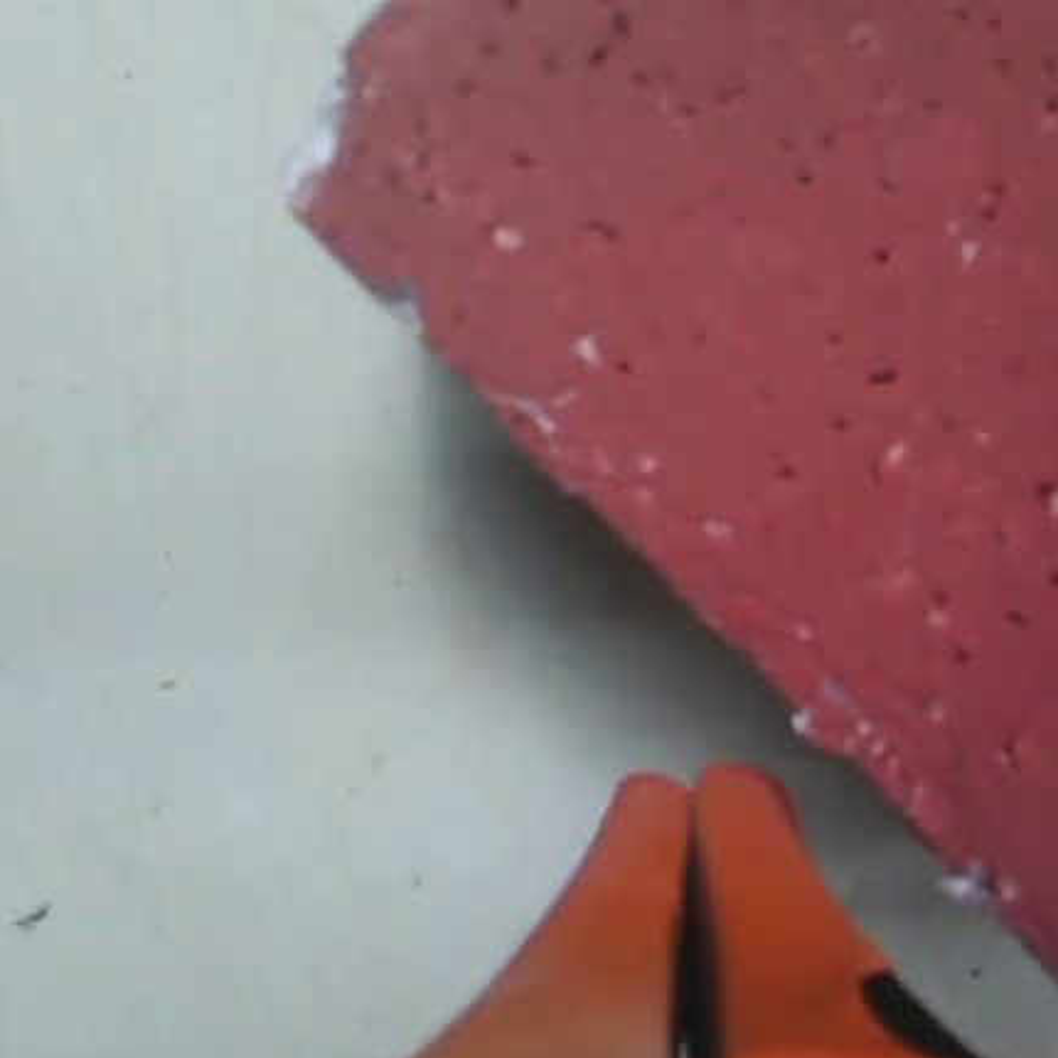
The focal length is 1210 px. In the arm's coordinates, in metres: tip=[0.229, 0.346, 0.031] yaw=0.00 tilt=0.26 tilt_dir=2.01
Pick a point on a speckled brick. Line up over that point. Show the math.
Speckled brick: pixel (1019, 357)
Where the gripper would land: (726, 753)
Error right in the image ≈ 0.027 m
Error up in the image ≈ 0.050 m
Image right, in the arm's axes = (cos(yaw), sin(yaw)) = (cos(0.00), sin(0.00)) = (1.000, 0.000)
Image up, in the arm's axes = (-sin(yaw), cos(yaw)) = (0.000, 1.000)
Move = error right · image right + error up · image up = 0.027 · (1.000, 0.000) + 0.050 · (0.000, 1.000) = (0.027, 0.050) m
Target = tip + move = (0.229, 0.346) + (0.027, 0.050) = (0.256, 0.396) m
Distance to move = √(0.027² + 0.050²) = 0.057 m
Lined up before moving (within 0.02 m)? 0.057 ≥ 0.02, so no
